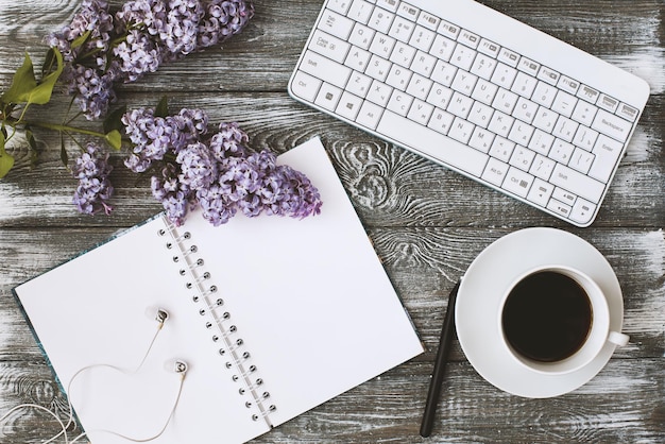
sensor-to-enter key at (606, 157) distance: 902 mm
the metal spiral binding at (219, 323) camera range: 913 mm
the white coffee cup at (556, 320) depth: 882 mm
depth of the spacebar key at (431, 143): 898 mm
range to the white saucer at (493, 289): 883 mm
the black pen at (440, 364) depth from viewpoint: 915 mm
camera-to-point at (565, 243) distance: 886 mm
